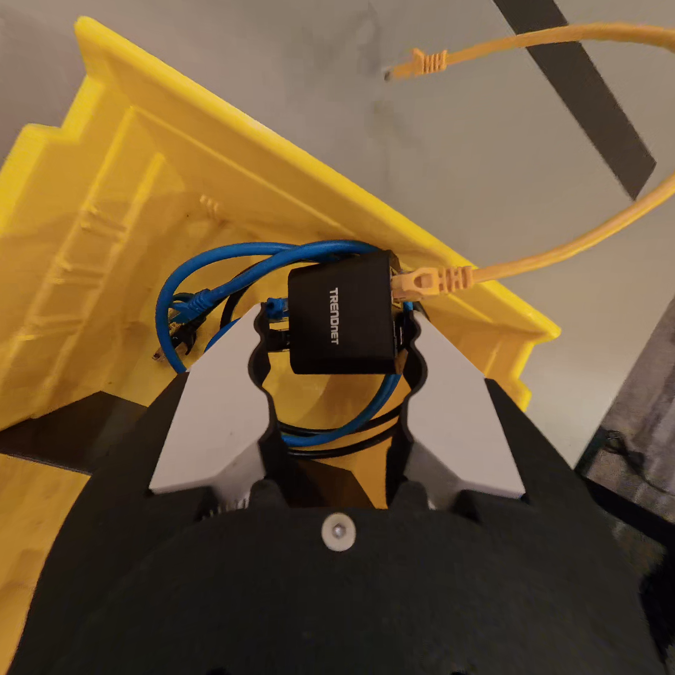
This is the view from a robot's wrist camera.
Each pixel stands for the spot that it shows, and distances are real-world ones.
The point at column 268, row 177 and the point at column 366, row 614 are 0.135 meters apart.
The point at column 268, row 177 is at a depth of 0.118 meters.
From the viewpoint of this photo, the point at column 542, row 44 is 0.236 meters away.
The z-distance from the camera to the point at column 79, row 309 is 0.133 meters.
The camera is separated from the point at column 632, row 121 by 0.270 meters.
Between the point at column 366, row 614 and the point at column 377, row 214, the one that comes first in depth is the point at column 366, row 614.
